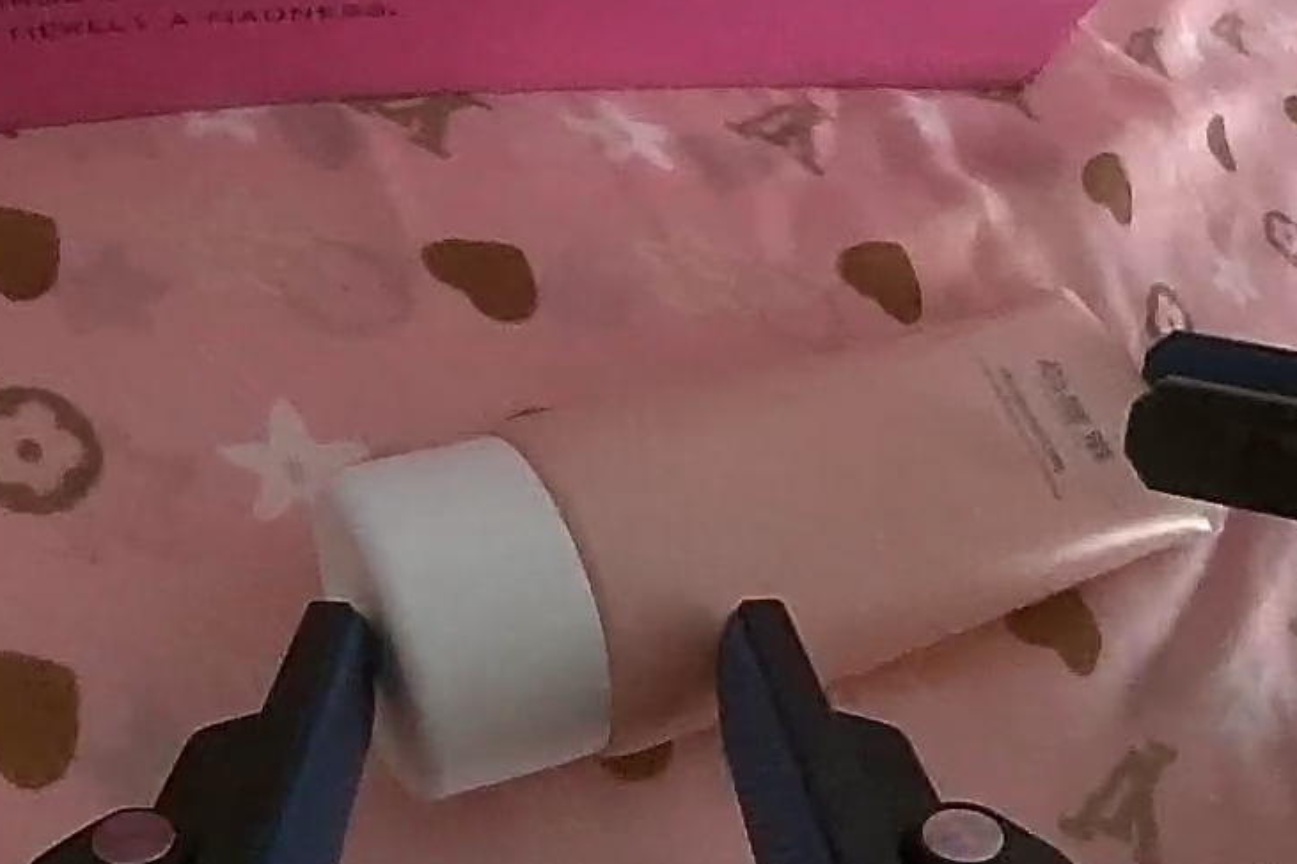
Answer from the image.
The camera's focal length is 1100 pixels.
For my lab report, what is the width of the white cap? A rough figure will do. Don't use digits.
One inch.
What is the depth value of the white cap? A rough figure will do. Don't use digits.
Five inches.
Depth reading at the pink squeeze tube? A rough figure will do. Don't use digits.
Five inches.
